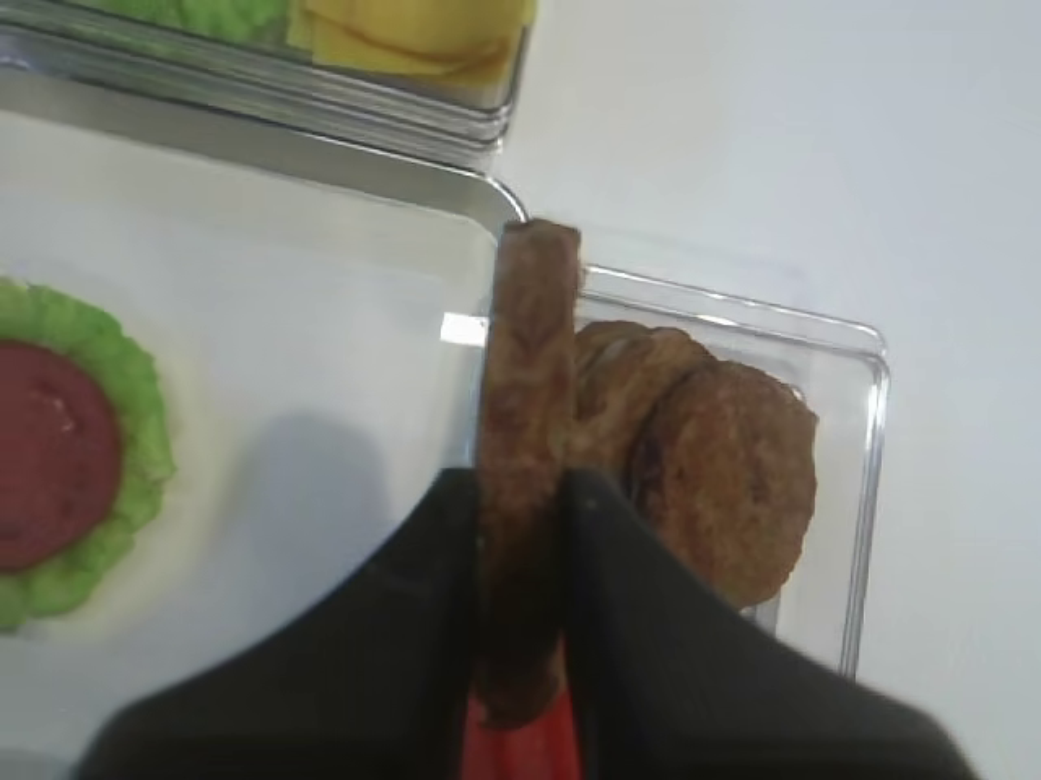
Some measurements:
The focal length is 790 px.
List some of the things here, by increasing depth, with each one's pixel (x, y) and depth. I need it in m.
- red object: [60, 442], 0.262 m
- clear plastic container: [252, 72], 0.271 m
- green lettuce leaf: [91, 338], 0.274 m
- yellow cheese slice: [332, 44], 0.282 m
- clear plastic container: [311, 309], 0.310 m

